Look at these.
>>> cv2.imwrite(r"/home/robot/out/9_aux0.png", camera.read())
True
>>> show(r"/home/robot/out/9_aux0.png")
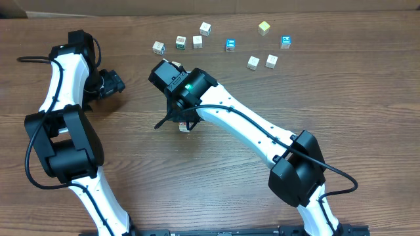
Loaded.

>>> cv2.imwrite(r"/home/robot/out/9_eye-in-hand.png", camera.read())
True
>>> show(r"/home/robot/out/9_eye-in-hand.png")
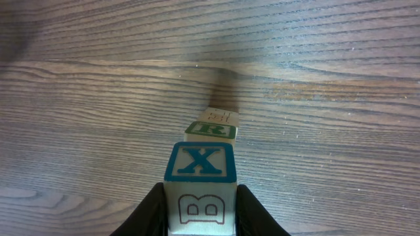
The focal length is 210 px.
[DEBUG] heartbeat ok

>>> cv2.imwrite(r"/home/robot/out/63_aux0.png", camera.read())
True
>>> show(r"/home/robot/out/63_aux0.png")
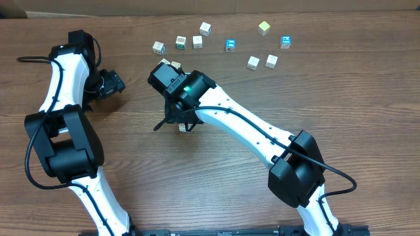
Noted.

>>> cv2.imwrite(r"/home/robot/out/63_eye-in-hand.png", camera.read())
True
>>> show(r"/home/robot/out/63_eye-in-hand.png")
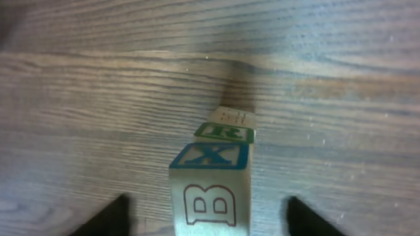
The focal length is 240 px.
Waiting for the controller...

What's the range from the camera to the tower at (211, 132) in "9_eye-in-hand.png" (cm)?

13.1 cm

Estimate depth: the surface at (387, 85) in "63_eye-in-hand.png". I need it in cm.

17.8 cm

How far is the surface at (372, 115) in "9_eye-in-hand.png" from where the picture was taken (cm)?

18.8 cm

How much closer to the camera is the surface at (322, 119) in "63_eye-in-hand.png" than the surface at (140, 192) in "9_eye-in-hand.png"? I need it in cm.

5.3 cm

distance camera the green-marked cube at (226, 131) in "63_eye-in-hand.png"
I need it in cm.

13.2 cm

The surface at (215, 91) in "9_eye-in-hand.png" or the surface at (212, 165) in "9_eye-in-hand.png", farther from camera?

The surface at (215, 91) in "9_eye-in-hand.png"

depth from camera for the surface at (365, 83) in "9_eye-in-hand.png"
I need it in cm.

18.3 cm

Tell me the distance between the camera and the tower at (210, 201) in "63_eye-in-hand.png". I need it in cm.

8.9 cm

